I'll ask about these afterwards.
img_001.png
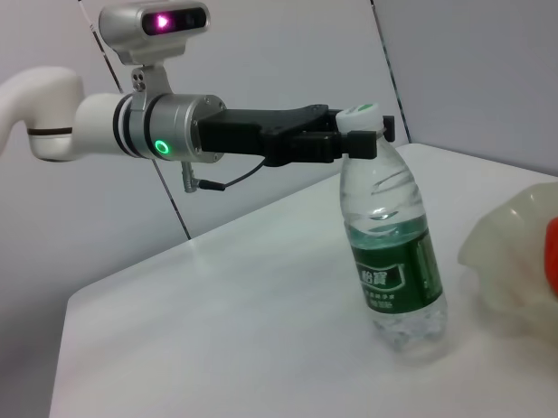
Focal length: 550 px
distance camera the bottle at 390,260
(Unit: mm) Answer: ~392 mm
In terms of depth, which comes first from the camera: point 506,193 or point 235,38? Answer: point 506,193
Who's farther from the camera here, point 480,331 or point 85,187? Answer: point 85,187
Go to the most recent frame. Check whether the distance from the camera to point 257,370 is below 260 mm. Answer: no
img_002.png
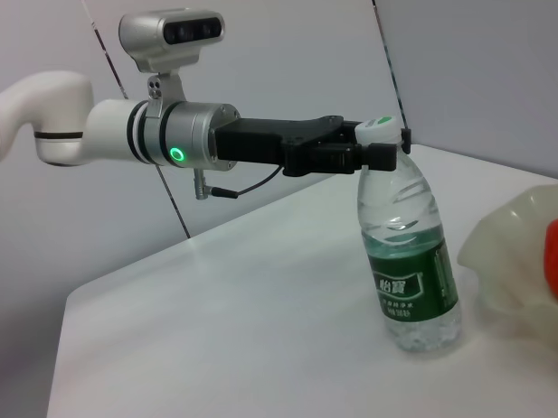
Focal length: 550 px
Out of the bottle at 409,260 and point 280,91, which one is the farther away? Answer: point 280,91
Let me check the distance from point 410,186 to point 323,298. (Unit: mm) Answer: ~216 mm
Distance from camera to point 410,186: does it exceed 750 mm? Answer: no
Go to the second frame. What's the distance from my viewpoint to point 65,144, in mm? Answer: ~485 mm
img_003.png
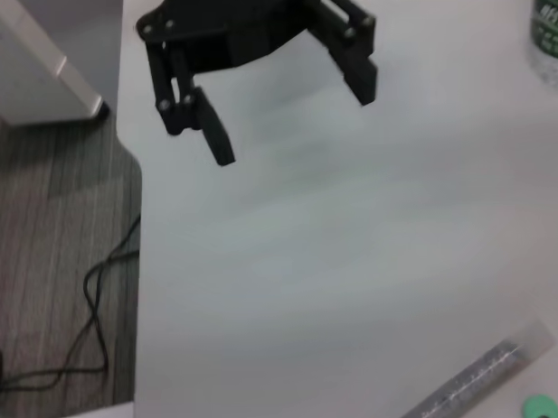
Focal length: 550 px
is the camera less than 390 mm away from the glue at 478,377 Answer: yes
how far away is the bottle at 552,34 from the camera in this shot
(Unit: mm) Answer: ~307 mm
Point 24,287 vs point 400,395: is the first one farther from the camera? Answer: yes
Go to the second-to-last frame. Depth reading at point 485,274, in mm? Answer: ~424 mm
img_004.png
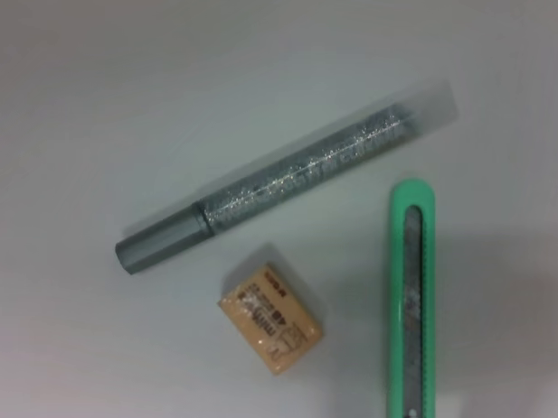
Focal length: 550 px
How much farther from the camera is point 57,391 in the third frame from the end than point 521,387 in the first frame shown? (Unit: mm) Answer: 205 mm
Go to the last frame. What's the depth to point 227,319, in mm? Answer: ~195 mm
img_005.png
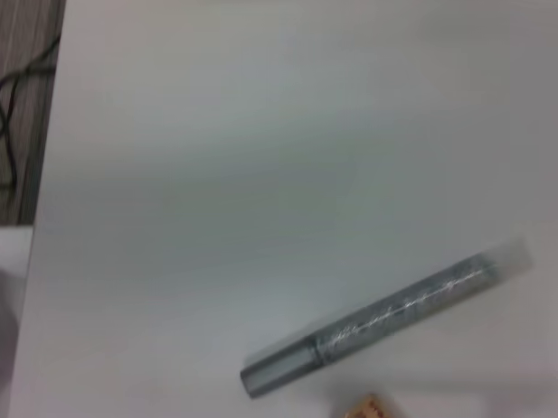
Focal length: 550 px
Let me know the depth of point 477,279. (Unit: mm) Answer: ~223 mm
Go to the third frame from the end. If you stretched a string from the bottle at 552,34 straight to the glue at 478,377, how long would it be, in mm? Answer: ~193 mm
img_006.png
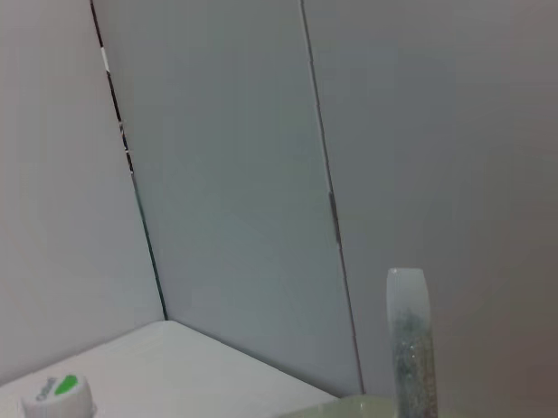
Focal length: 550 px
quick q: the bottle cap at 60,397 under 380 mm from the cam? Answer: yes
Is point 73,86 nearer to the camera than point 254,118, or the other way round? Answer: point 254,118
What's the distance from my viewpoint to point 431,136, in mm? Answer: ~389 mm
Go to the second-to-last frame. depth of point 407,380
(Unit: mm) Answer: ~222 mm
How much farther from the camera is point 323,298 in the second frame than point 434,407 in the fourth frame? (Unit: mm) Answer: 378 mm
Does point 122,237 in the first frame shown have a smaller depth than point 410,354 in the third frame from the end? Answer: no
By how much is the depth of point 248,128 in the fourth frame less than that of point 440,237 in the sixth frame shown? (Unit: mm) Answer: 205 mm
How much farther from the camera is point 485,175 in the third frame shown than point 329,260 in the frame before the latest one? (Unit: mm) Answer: 82 mm
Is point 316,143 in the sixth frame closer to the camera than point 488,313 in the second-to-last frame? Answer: no
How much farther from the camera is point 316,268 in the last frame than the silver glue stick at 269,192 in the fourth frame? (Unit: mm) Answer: 337 mm
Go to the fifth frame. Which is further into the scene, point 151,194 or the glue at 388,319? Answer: point 151,194
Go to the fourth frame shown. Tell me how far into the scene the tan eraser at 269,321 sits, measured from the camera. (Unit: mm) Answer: ~184 mm
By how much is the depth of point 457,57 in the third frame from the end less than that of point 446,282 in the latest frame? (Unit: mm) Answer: 209 mm
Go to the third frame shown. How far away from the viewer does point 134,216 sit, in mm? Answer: ~1445 mm
